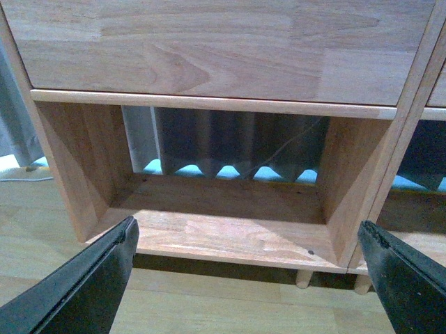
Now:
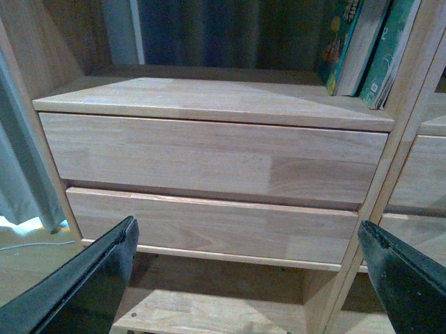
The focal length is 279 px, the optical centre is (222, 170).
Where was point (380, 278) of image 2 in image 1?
on the gripper
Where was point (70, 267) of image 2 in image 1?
on the gripper
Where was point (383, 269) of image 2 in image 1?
on the gripper
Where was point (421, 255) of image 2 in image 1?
on the gripper
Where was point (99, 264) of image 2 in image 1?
on the gripper
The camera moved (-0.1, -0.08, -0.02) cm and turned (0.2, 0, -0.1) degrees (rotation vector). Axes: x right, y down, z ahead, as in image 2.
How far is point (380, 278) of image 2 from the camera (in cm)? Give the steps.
Same point in image 1: it moves with the camera, so can't triangulate
Depth by eye ≈ 8.9 cm
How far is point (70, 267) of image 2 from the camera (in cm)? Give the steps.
Same point in image 1: it moves with the camera, so can't triangulate
Depth by eye ≈ 7.2 cm
